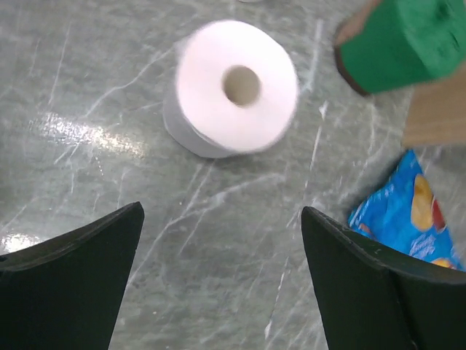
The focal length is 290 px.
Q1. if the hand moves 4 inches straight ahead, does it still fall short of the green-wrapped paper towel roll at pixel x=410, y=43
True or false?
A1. True

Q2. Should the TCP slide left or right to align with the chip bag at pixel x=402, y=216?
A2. Right

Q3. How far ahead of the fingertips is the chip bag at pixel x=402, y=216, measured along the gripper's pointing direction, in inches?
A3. 4.9 inches

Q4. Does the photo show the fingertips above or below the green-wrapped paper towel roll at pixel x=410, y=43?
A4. Below

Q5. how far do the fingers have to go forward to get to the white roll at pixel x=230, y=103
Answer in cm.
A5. 11.9 centimeters

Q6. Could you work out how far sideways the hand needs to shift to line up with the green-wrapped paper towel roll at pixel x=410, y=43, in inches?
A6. 7.5 inches right

